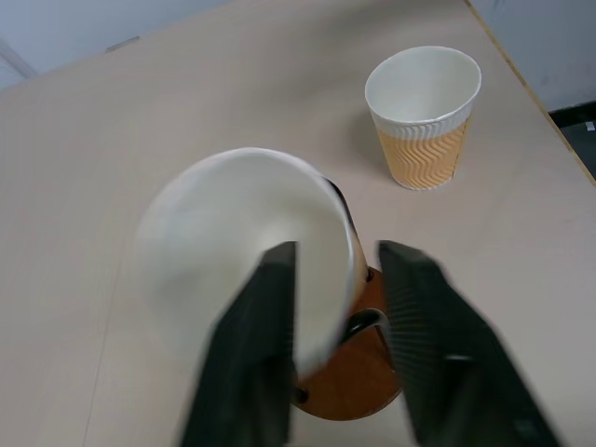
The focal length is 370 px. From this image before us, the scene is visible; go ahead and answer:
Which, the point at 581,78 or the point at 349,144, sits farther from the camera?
the point at 581,78

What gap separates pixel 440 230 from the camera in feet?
0.890

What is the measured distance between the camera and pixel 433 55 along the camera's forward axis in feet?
0.822

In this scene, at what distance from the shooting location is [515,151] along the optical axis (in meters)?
0.285

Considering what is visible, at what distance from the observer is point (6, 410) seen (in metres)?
0.303

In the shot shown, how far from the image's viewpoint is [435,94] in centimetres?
26.5

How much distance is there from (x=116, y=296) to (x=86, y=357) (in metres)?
0.054

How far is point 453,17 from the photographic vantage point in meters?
0.379

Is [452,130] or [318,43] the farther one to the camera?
[318,43]

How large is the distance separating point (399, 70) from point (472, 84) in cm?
5.2

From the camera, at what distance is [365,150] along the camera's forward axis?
0.325 meters

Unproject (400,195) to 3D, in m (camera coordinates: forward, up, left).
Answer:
(0.295, 0.025, -0.082)

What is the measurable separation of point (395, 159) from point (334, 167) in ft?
0.225

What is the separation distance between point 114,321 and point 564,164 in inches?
14.99

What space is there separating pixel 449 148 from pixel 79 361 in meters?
0.336

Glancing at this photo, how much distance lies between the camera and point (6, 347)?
335 mm

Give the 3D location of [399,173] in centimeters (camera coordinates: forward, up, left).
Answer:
(28.4, 4.0, -7.7)

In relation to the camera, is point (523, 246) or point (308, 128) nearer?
point (523, 246)

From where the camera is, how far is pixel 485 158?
0.949 feet

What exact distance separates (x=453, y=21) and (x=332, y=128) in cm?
17.8

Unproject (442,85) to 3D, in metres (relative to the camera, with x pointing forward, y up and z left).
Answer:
(0.258, 0.099, -0.101)

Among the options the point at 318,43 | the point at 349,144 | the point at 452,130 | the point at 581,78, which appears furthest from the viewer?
the point at 581,78

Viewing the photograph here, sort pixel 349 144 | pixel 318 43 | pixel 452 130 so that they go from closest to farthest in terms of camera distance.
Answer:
pixel 452 130 → pixel 349 144 → pixel 318 43
